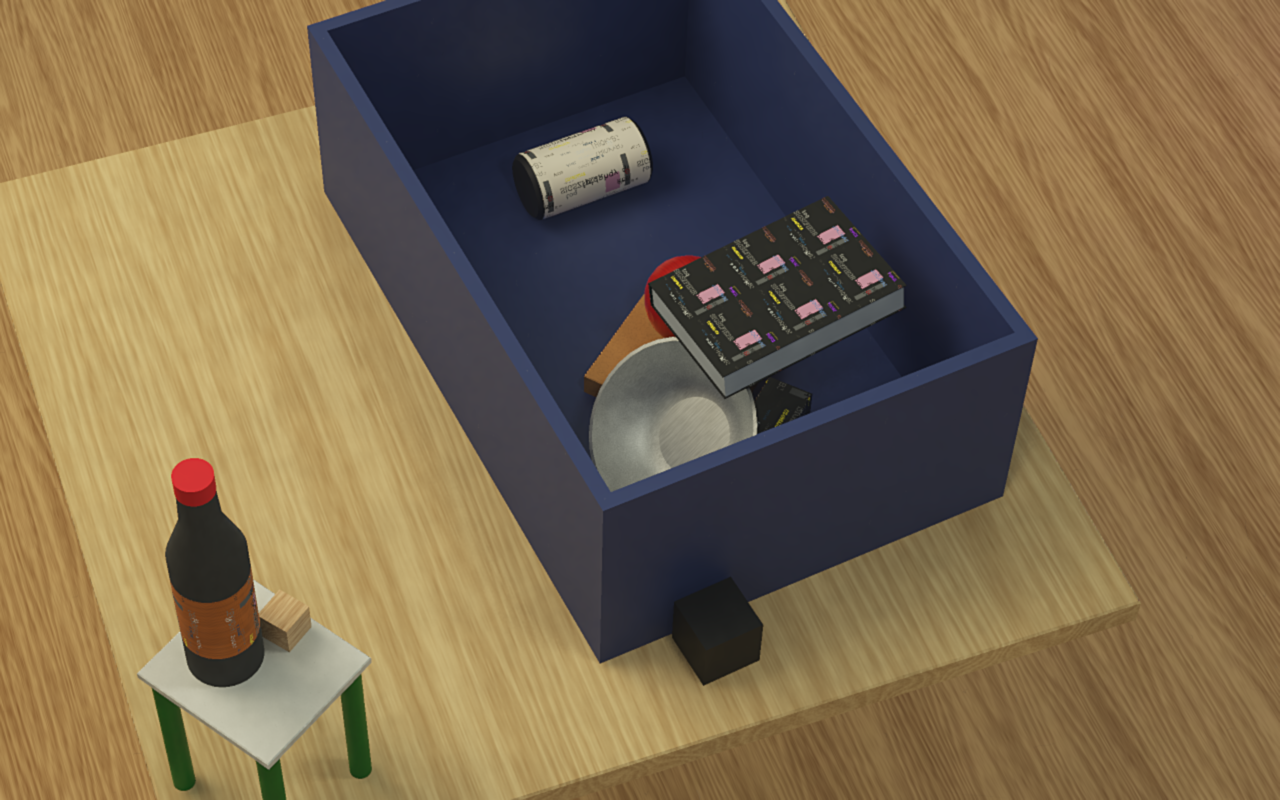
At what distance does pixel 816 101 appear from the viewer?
2392 millimetres

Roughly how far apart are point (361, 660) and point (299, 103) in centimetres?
159.3

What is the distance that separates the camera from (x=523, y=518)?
2301 mm

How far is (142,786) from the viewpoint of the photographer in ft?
9.38

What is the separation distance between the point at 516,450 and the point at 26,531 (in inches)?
40.38

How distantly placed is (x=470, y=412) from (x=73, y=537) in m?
0.89

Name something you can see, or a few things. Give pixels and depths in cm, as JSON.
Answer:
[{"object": "cube", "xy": [284, 620], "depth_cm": 202.6}, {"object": "can", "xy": [582, 168], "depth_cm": 250.8}]

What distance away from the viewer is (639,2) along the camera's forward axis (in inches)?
100.66

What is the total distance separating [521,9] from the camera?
8.159 feet

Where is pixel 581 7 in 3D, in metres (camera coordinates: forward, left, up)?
(2.523, 0.056, 0.373)

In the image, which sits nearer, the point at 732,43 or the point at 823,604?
the point at 823,604

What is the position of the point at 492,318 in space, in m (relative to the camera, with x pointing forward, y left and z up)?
(2.184, 0.121, 0.067)

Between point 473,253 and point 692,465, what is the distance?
50.3 centimetres

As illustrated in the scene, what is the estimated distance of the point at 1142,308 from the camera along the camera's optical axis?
331.3 centimetres

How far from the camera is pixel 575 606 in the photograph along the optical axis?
88.38 inches

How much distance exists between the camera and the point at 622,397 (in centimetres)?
232.4

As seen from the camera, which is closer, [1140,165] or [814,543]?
[814,543]

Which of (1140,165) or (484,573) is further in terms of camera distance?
(1140,165)
